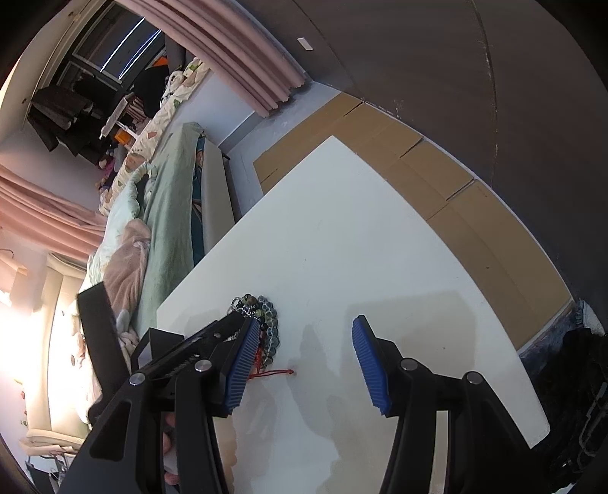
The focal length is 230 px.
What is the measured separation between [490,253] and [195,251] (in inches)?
32.91

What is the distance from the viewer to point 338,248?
0.207m

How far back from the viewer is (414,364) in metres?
0.073

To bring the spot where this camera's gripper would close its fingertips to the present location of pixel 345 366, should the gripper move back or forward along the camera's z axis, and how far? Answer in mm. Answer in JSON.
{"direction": "forward", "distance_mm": 36}

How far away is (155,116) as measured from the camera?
1.181m

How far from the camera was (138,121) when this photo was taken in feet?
5.102

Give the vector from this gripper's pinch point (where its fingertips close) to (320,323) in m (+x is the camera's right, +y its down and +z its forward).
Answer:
(0.012, 0.017, 0.063)

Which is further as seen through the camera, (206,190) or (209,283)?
(206,190)

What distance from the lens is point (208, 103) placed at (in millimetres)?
1257

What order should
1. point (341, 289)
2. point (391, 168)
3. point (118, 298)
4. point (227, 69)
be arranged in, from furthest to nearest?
point (227, 69), point (391, 168), point (118, 298), point (341, 289)

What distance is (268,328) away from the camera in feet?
0.704

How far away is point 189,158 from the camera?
97.0cm

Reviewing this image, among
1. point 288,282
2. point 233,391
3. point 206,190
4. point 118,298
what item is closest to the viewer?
point 233,391

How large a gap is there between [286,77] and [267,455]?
1767mm

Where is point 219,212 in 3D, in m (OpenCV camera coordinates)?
(-0.349, -0.195, 0.907)

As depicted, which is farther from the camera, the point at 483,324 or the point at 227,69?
the point at 227,69

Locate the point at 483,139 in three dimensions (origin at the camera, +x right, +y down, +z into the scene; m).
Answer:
(0.451, -0.303, 0.396)

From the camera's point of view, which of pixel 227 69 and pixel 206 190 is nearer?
pixel 206 190

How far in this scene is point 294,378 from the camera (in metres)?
0.187

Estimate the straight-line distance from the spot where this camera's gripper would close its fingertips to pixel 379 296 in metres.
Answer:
0.070

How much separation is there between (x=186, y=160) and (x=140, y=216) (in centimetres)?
36.3

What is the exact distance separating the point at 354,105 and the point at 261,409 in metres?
1.246

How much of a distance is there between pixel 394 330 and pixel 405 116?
883mm

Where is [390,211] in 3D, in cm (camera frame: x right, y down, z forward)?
(7.3, -4.1, 18.6)

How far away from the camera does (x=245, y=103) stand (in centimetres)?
136.6

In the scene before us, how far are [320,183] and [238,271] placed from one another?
144 mm

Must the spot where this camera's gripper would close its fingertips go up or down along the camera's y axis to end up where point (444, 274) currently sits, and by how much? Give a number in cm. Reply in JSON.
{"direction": "up", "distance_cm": 2.6}
